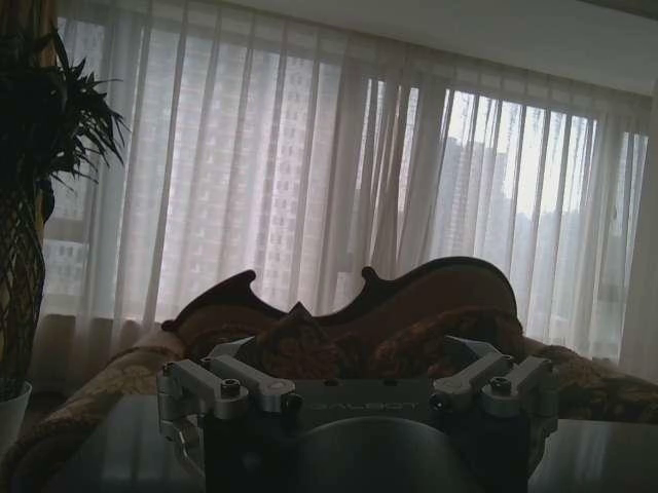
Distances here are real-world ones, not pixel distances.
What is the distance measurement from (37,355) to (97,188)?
3.228 ft

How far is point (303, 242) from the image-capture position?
2425 millimetres

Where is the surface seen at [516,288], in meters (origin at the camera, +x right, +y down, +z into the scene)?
(1.233, 0.264, 2.661)

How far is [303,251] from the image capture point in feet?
7.960

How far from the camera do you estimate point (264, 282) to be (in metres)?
2.390

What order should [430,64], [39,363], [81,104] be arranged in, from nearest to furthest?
1. [81,104]
2. [39,363]
3. [430,64]

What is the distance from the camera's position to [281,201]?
239.4 cm

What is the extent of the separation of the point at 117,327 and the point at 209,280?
562 millimetres

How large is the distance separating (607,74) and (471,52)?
31.79 inches

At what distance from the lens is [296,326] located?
5.081 ft

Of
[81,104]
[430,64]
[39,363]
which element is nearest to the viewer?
[81,104]

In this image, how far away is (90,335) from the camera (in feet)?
7.341

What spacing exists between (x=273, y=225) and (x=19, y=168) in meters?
1.236

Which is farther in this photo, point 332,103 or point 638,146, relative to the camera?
point 638,146

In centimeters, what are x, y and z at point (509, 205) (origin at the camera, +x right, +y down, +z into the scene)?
(119.7, -28.3, 269.1)

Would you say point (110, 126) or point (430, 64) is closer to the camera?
point (110, 126)

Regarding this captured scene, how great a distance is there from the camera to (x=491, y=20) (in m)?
1.937

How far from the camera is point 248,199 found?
2.357m

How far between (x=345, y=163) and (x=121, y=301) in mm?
1514

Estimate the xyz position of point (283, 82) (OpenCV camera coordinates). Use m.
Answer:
(-0.277, -0.975, 2.373)

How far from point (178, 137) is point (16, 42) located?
2.940 feet

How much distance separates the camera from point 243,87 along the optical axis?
2331mm
